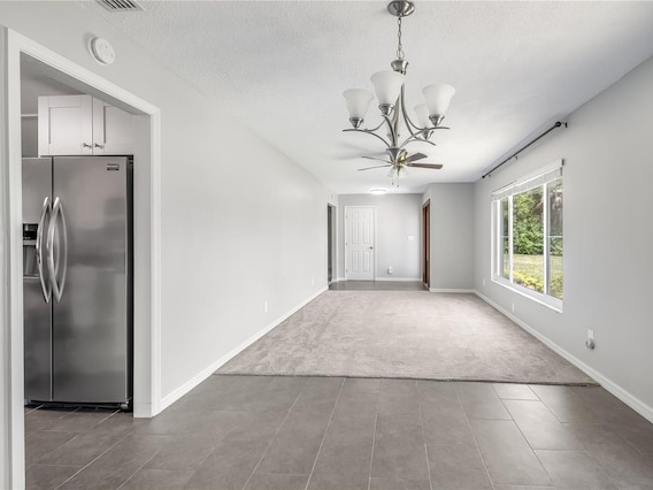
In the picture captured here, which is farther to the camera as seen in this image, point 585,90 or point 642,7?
point 585,90

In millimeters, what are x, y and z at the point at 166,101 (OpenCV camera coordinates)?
(-1144, -1023, 2788)

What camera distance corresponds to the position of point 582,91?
123 inches

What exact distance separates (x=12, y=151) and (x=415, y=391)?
2.87 m

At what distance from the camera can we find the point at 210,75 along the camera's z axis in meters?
2.88

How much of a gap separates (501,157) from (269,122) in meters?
3.58

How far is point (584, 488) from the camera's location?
183cm

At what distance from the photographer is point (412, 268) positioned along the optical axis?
1047cm

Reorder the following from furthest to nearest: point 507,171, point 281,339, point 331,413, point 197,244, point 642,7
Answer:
point 507,171
point 281,339
point 197,244
point 331,413
point 642,7

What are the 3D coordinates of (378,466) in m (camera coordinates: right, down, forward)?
(0.28, 1.17, 2.03)

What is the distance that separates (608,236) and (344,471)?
2707 millimetres

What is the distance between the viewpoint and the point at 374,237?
34.5 feet

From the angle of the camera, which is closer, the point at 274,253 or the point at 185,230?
the point at 185,230

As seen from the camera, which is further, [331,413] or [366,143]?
[366,143]

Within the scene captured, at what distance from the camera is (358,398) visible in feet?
9.49

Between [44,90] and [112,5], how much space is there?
4.97 ft

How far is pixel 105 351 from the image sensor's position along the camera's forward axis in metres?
2.74

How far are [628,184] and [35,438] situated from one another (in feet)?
14.2

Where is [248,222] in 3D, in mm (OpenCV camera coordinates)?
(-855, -248, 4289)

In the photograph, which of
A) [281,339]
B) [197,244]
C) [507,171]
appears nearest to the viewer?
[197,244]

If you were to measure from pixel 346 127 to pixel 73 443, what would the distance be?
11.4ft

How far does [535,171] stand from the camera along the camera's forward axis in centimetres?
458

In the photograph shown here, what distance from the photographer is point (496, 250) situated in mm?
6836
